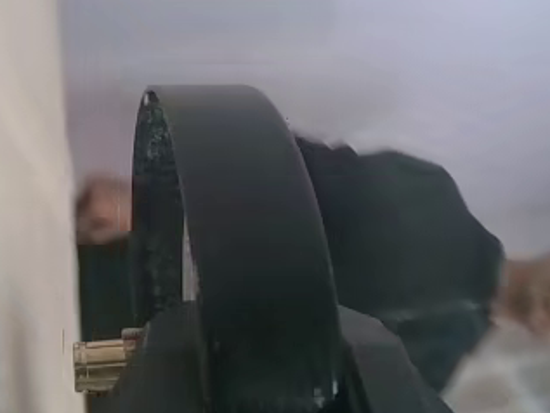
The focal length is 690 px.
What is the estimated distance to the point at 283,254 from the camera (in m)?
0.077

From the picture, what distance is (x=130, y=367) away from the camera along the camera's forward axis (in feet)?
0.248

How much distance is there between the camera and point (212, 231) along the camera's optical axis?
0.078 metres

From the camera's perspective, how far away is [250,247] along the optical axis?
0.077 m

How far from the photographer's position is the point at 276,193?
0.276ft

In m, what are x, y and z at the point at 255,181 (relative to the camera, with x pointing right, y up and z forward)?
(-0.003, 0.003, 0.085)

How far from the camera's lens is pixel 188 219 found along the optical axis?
79 mm

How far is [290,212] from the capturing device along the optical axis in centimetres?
8.2

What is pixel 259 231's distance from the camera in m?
0.079

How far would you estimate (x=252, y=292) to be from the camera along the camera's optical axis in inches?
2.87

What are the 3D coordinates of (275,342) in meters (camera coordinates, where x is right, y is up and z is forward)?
(0.000, -0.014, 0.070)
